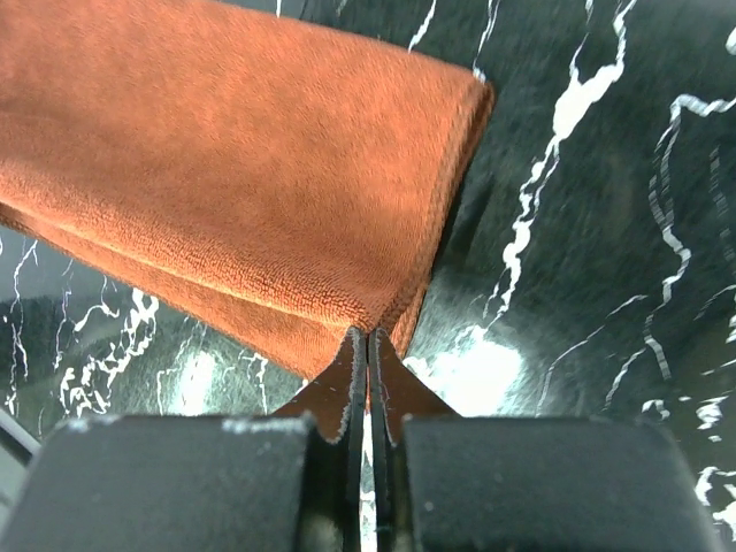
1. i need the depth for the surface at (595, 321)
17.5 cm.
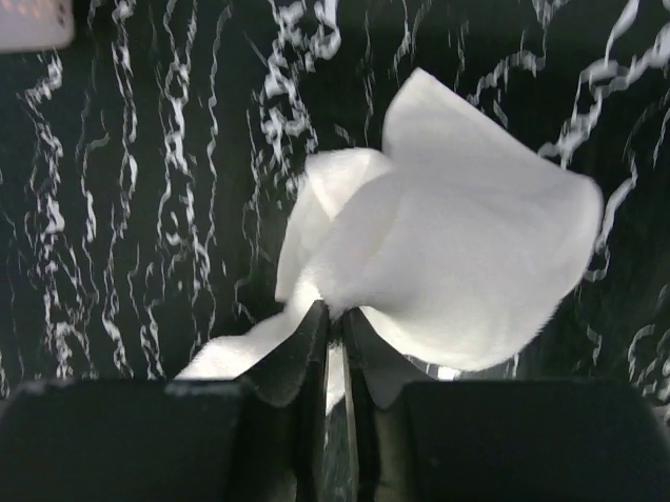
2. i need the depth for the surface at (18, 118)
43.9 cm.
